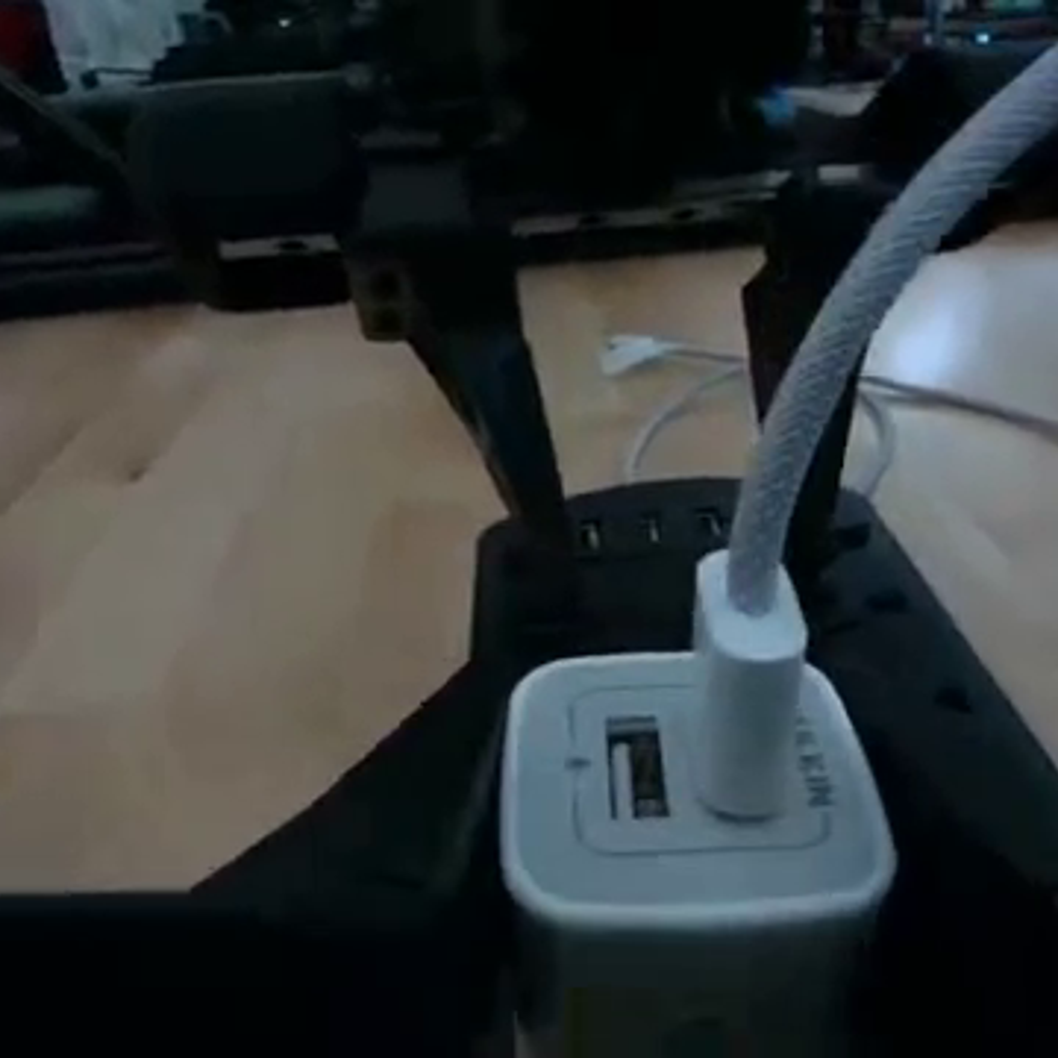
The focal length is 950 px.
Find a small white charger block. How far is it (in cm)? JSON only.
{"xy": [697, 912], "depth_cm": 7.0}
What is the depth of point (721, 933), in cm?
7.0
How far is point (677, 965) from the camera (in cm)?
7.2
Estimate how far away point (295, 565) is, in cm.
27.7
